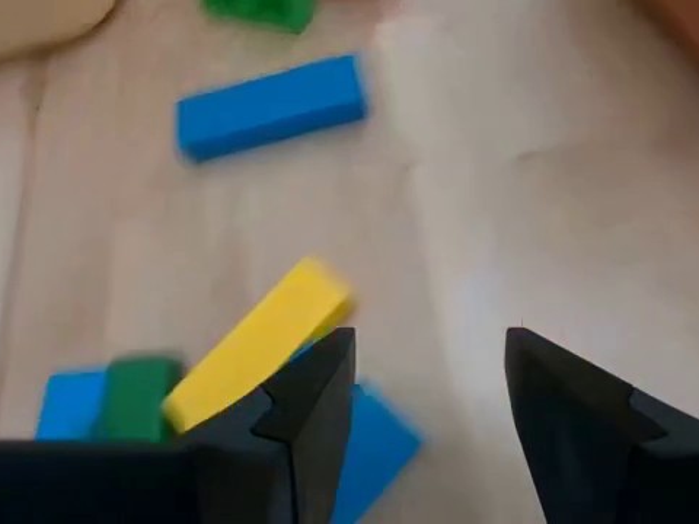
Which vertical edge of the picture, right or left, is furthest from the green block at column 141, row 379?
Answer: right
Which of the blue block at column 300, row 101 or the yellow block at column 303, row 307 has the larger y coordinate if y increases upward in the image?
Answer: the blue block
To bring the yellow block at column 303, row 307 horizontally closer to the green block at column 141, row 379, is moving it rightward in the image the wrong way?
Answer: yes
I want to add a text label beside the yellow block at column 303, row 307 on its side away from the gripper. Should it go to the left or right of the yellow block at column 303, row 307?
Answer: left
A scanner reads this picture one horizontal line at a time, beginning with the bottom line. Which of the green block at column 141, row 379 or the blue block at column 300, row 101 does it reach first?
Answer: the green block
